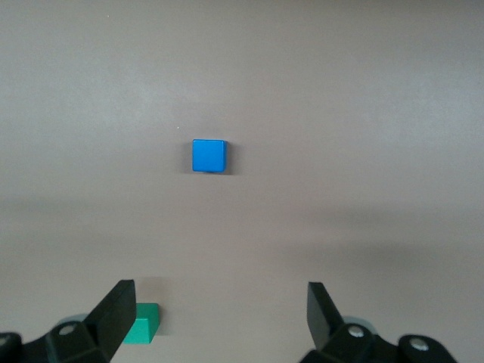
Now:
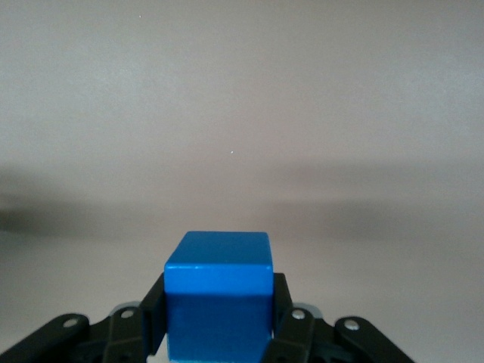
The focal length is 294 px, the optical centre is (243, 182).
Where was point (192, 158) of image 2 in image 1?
[144, 132]
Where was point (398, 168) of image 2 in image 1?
[313, 146]
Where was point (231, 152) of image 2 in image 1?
[177, 128]
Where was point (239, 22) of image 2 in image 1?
[185, 25]
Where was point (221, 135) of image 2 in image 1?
[168, 114]
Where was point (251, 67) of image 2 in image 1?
[194, 61]
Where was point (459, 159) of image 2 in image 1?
[362, 141]
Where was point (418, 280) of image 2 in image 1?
[334, 246]
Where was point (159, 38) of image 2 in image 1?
[122, 35]
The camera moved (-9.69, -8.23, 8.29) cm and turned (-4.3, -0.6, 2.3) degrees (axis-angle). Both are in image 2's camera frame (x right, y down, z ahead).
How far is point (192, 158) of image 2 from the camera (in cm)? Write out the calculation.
Same point in image 1: (144, 132)
Lens distortion: small
Corrected for the turn = (144, 132) rotated by (4.3, 0.6, -2.3) degrees = (144, 113)
Shift in x = 144 - 192 = -48 px
Pixels from centre = 144 - 243 = -99 px
Depth = (focal length · move right - pixels from centre · move ahead) / shift = (294 · (-9.69) - (-99) · 8.29) / (-48) = (-2848.86 - (-820.71)) / (-48) = -2028.15 / (-48) = 42.3 cm
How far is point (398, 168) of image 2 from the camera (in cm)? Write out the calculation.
Same point in image 1: (313, 146)
Lens distortion: small
Corrected for the turn = (313, 146) rotated by (4.3, 0.6, -2.3) degrees = (315, 120)
Shift in x = 315 - 398 = -83 px
Pixels from centre = 315 - 243 = 72 px
Depth = (focal length · move right - pixels from centre · move ahead) / shift = (294 · (-9.69) - 72 · 8.29) / (-83) = (-2848.86 - 596.88) / (-83) = -3445.74 / (-83) = 41.5 cm
